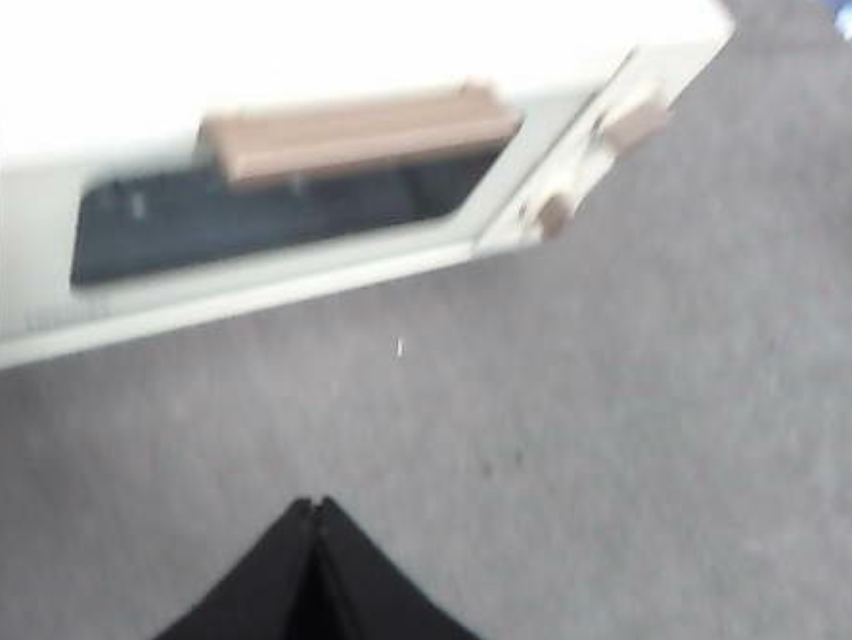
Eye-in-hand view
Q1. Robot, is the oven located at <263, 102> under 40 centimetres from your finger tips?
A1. Yes.

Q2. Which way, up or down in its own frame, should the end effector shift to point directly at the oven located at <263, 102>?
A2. Up.

